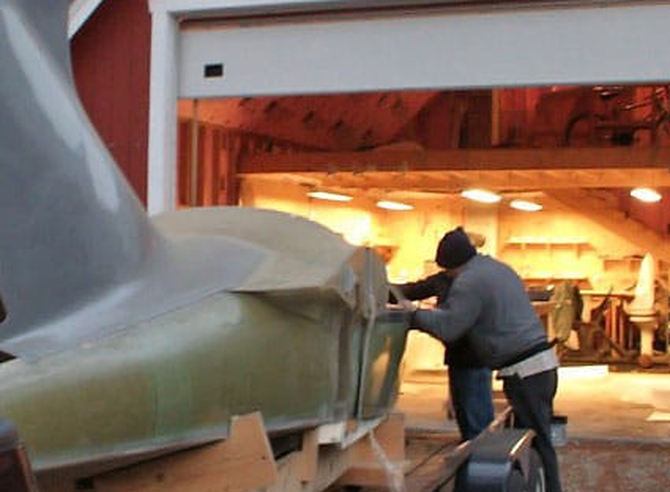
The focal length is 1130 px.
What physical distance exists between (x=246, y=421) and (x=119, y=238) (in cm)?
76

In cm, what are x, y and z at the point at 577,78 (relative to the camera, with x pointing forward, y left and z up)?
(1120, -240, 166)

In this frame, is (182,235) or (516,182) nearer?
(182,235)

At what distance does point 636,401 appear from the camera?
48.0ft

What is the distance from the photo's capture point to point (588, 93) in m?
18.0

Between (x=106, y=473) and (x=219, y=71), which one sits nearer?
(x=106, y=473)

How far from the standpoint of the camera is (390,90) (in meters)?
11.7

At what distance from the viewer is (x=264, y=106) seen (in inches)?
596

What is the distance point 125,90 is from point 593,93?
8.48m

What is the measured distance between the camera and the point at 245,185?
51.0ft

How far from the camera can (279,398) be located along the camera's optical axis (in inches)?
166

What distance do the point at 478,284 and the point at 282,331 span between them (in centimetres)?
291

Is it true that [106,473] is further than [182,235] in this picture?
No

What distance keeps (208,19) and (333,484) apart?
7.71 metres

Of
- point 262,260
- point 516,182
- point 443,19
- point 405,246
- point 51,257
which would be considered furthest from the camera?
point 405,246

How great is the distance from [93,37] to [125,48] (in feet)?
1.34

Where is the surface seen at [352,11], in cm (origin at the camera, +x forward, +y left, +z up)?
(1183, -18, 247)

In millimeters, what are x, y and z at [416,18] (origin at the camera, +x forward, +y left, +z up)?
(11632, -849, 2359)

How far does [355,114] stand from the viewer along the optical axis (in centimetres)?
1695

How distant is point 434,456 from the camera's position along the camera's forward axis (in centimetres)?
630

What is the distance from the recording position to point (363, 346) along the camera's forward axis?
16.7 feet

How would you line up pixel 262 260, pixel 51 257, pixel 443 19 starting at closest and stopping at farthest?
pixel 51 257, pixel 262 260, pixel 443 19

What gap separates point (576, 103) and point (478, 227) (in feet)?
8.57
